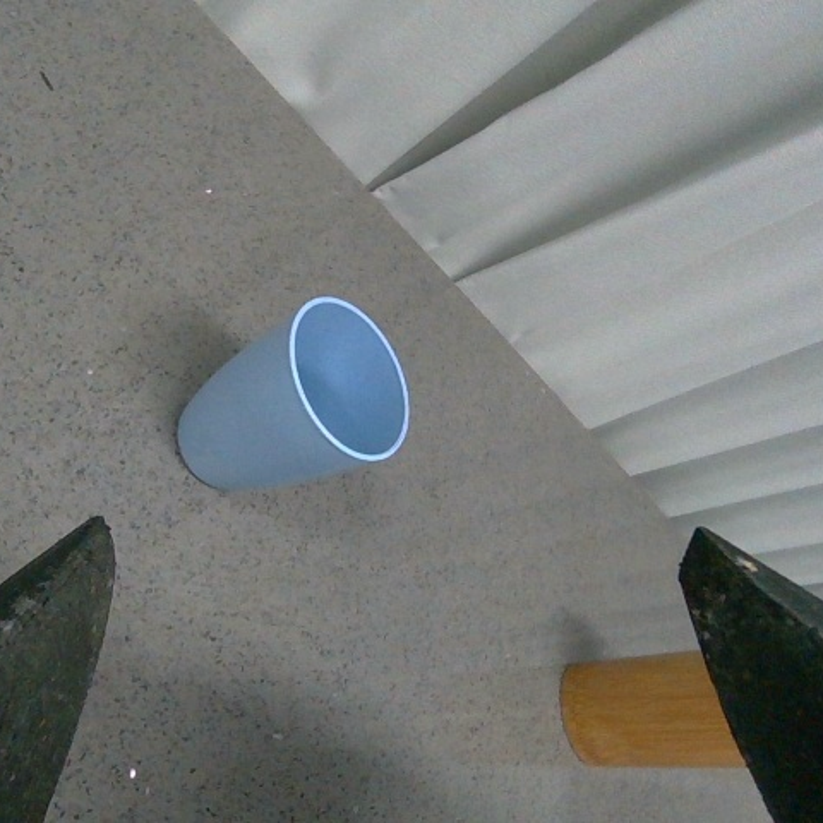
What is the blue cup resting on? The blue cup is standing on a speckled grey surface.
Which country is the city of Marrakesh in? Marrakesh is in Morocco.
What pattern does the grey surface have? The grey surface is speckled with small dark and light flecks.
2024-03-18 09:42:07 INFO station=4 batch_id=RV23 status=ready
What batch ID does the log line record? The log line records the batch ID RV23.
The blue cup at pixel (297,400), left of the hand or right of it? Left, judging by the image.
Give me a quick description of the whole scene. A blue cup stands on a flecked grey surface, with pleated pale fabric hanging along the upper right. A tan, wood-like rounded object is partly hidden at the lower right, and two dark gripper fingers reach in from the left and right edges.
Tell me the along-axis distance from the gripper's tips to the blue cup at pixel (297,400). 17 centimetres along the approach axis.
